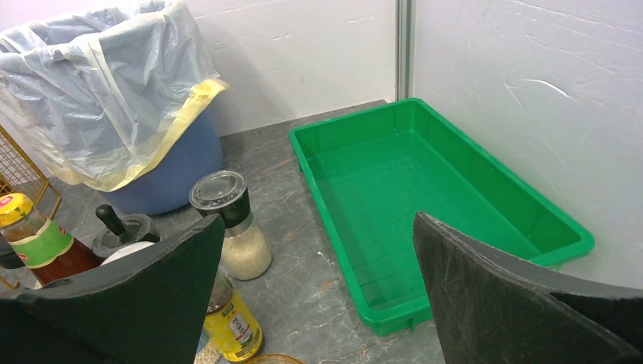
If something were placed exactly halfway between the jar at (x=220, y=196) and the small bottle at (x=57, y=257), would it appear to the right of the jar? No.
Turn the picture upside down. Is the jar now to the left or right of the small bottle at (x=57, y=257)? Left.
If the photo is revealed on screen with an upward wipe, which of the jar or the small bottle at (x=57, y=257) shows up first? The small bottle.
